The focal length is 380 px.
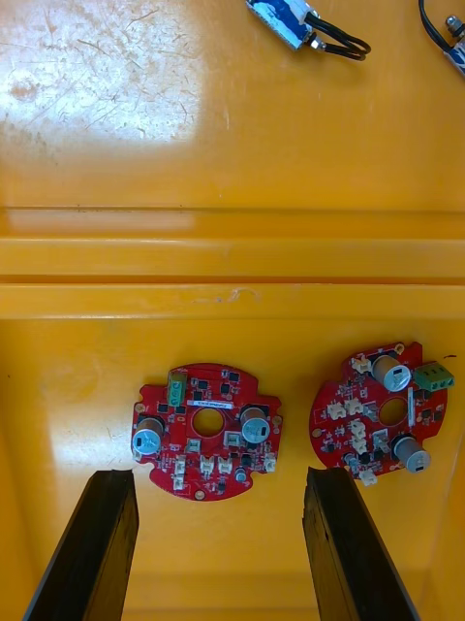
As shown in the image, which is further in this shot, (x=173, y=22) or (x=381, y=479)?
(x=381, y=479)

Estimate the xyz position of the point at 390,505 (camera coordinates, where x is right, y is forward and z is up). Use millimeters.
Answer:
(118, 267, -144)

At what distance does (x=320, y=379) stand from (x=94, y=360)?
5.39 inches

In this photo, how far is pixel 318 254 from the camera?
0.478ft

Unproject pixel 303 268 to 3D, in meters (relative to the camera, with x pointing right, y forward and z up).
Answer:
(0.031, 0.147, 0.013)

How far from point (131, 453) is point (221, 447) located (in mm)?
61

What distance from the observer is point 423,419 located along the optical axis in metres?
0.24

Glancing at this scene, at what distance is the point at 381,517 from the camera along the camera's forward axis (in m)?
0.27

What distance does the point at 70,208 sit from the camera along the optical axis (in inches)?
7.93

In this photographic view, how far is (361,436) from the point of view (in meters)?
0.23

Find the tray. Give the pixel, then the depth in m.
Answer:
(381, 412), 0.235 m

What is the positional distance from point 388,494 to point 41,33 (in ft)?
1.11

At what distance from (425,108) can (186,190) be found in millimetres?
126

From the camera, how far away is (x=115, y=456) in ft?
0.82

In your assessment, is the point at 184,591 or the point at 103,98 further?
the point at 184,591

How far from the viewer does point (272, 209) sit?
0.20m

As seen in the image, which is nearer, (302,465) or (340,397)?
(340,397)

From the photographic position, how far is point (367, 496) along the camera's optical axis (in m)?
0.26
